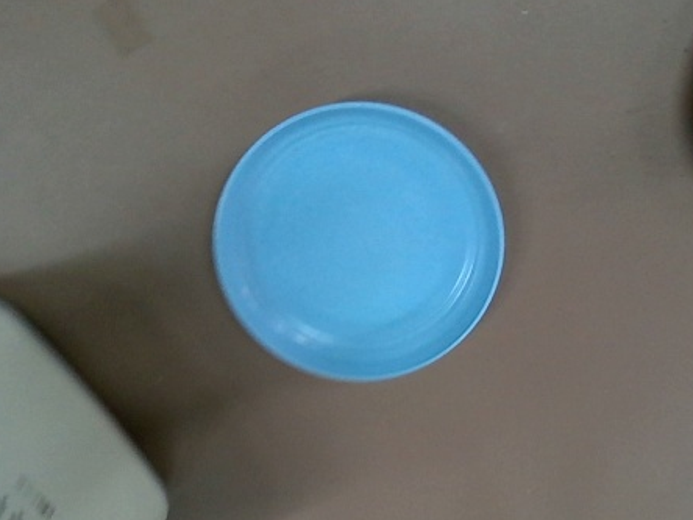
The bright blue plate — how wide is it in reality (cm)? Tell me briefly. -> Close to 20.1 cm.
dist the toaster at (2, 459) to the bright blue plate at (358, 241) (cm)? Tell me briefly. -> ~26.4 cm
